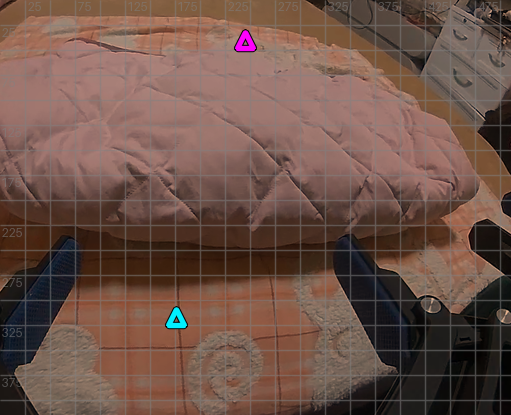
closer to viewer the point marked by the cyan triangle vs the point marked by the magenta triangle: The point marked by the cyan triangle.
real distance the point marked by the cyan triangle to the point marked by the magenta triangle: 0.670 meters.
